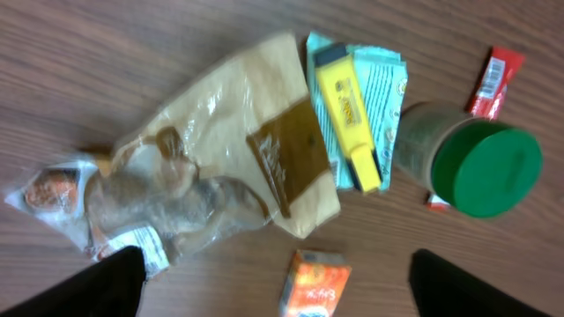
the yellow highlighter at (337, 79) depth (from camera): 18.9 cm.
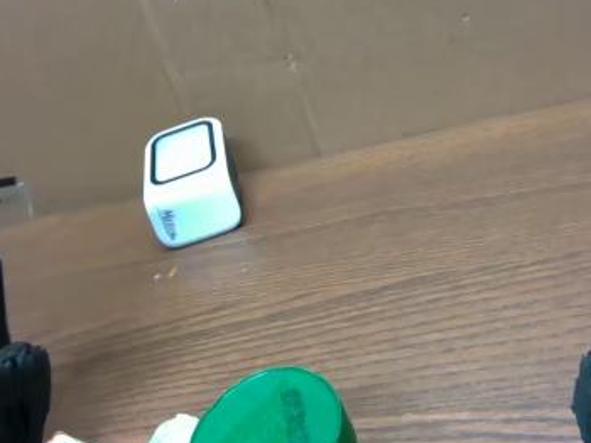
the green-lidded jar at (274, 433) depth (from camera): 21.8 cm.
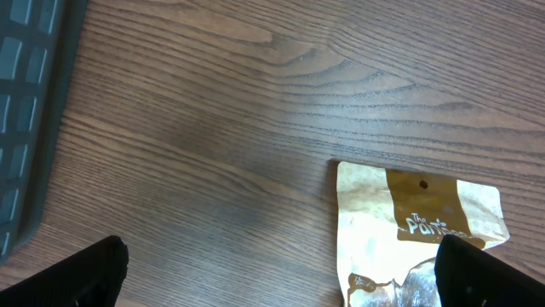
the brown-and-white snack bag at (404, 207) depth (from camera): 24.2 cm.
